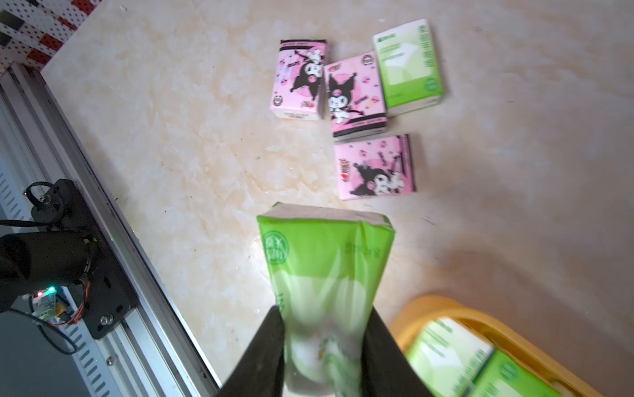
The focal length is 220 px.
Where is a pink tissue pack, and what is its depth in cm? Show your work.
Position in the image: (353, 80)
Edge pixels: (347, 58), (362, 136)
Span in pixels = √((362 - 347)² + (136 - 58)²) = 79 px
Physical span ≈ 7.7 cm
Depth = focal length × physical span / span in pixels = 220 × 7.7 / 79 = 21.4 cm
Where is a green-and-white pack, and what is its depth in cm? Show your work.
Position in the image: (406, 54)
Edge pixels: (398, 26), (416, 108)
Span in pixels = √((416 - 398)² + (108 - 26)²) = 84 px
Physical span ≈ 7.8 cm
Depth = focal length × physical span / span in pixels = 220 × 7.8 / 84 = 20.4 cm
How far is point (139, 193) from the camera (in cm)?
28.7
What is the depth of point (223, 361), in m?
0.25
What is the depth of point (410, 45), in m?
0.21
